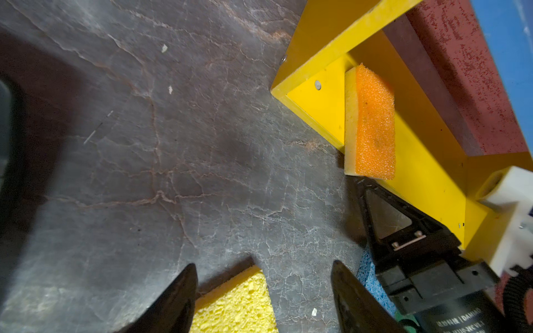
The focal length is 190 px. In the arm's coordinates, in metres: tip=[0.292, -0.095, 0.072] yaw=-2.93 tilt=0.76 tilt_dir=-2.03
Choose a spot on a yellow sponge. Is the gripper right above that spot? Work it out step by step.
Yellow sponge: pixel (239, 303)
Going straight down, the gripper lands at: (221, 242)
Offset right in the picture ≈ 0.010 m
Offset up in the picture ≈ -0.039 m
Picture right, in the arm's axes = (cos(yaw), sin(yaw)) = (cos(-2.93), sin(-2.93)) = (-0.978, -0.210)
Picture up, in the arm's axes = (-sin(yaw), cos(yaw)) = (0.210, -0.978)
Move = offset right * picture right + offset up * picture up = 0.010 * (-0.978, -0.210) + (-0.039) * (0.210, -0.978) = (-0.018, 0.036) m
Goal = tip + move = (0.292, -0.095) + (-0.018, 0.036) = (0.274, -0.059) m
Distance to move = sqrt((-0.018)^2 + 0.036^2) = 0.040 m
Lined up (within 0.02 m)? 0.040 >= 0.02, so no
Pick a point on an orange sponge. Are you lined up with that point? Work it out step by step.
Orange sponge: pixel (374, 126)
Going straight down, the gripper lands at: (221, 242)
Offset right in the picture ≈ 0.165 m
Offset up in the picture ≈ 0.104 m
Picture right, in the arm's axes = (cos(yaw), sin(yaw)) = (cos(-2.93), sin(-2.93)) = (-0.978, -0.210)
Picture up, in the arm's axes = (-sin(yaw), cos(yaw)) = (0.210, -0.978)
Move = offset right * picture right + offset up * picture up = 0.165 * (-0.978, -0.210) + 0.104 * (0.210, -0.978) = (-0.140, -0.136) m
Goal = tip + move = (0.292, -0.095) + (-0.140, -0.136) = (0.152, -0.231) m
Distance to move = sqrt((-0.140)^2 + (-0.136)^2) = 0.195 m
Lined up (within 0.02 m)? 0.195 >= 0.02, so no
